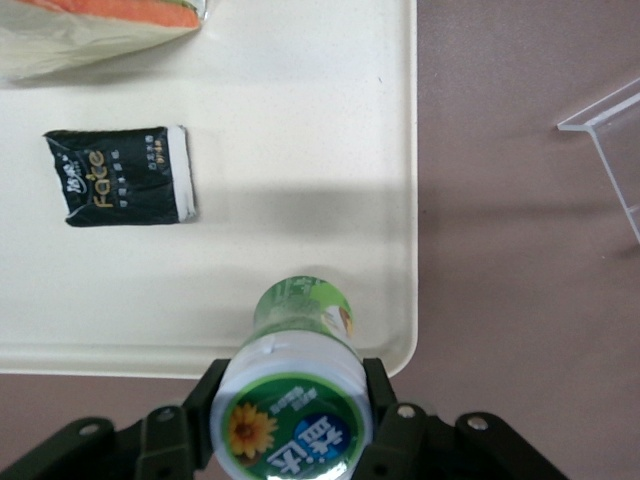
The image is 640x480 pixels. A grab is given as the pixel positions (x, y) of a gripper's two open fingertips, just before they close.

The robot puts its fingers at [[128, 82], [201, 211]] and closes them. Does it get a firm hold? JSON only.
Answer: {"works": false, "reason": "blocked"}

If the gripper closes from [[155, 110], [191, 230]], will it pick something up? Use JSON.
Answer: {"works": true}

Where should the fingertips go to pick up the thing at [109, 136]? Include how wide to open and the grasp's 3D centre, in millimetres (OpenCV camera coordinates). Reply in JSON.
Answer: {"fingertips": [[123, 110], [144, 235]], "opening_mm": 76, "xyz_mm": [-115, -40, 232]}

